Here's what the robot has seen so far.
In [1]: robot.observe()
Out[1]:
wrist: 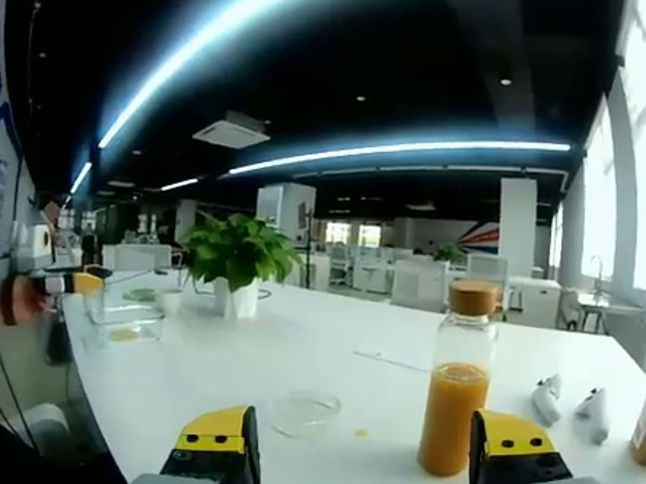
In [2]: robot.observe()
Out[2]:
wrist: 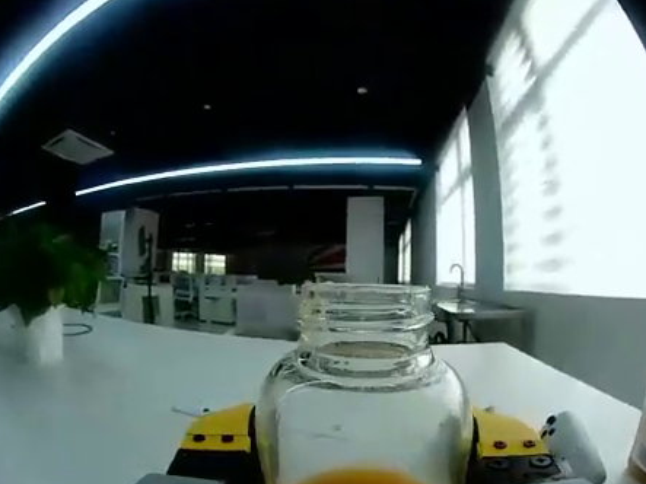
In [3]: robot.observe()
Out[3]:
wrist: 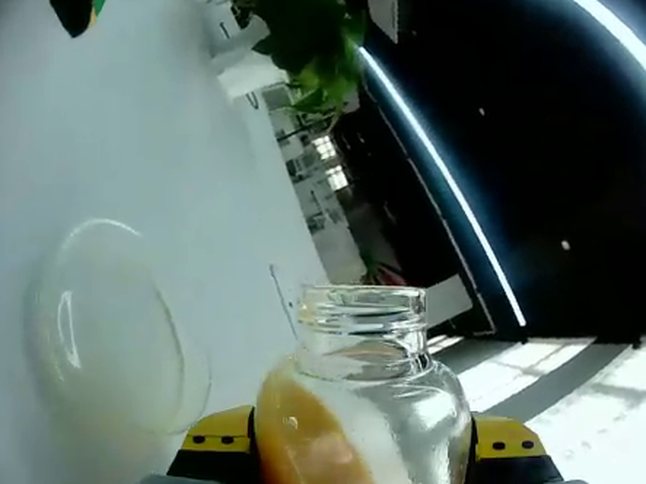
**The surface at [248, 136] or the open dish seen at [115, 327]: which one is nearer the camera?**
open dish seen at [115, 327]

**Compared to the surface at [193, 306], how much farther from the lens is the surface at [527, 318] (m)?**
3.129

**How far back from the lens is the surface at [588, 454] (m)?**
0.785

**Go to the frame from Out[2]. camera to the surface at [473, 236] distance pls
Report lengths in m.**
2.482

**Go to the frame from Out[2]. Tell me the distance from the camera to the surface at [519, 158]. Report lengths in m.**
1.575

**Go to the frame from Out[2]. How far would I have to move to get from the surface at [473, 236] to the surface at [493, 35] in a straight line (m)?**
1.792

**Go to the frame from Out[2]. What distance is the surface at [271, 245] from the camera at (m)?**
5.233

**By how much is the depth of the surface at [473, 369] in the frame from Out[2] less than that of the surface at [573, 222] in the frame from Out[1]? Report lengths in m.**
2.988

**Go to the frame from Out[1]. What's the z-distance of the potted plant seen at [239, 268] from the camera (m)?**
0.855

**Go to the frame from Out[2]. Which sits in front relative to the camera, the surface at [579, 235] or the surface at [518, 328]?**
surface at [579, 235]

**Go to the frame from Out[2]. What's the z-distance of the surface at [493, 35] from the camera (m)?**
1.781

